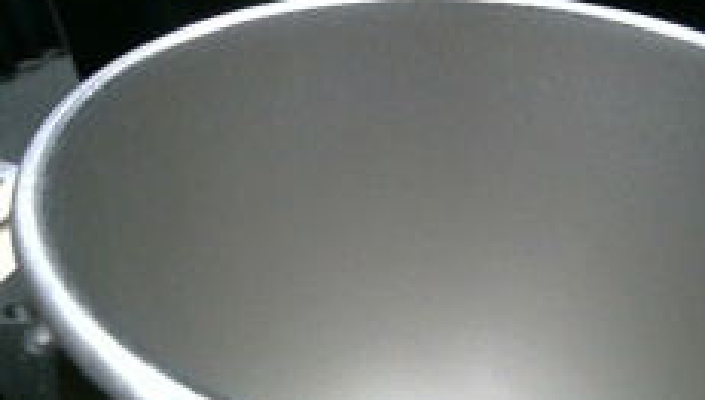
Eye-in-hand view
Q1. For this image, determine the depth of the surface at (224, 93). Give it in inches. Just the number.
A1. 2.8

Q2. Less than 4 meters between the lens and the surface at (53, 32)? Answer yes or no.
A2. yes

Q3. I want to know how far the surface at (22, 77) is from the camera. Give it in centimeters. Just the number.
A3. 237.0

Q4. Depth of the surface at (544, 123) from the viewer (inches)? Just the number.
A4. 3.1

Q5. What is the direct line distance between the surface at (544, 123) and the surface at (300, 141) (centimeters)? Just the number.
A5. 2.9

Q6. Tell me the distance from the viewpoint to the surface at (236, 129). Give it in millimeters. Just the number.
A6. 74

